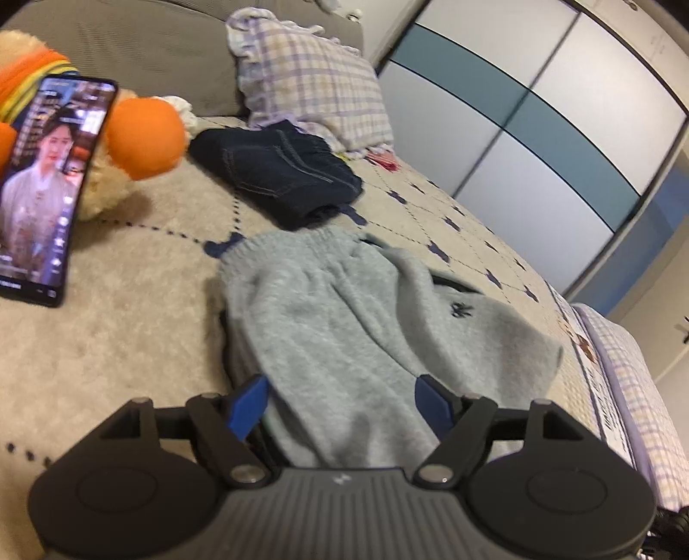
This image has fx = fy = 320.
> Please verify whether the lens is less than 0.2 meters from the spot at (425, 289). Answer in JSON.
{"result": false}
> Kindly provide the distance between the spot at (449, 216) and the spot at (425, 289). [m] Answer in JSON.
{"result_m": 0.704}
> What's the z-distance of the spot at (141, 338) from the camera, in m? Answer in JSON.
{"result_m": 0.177}
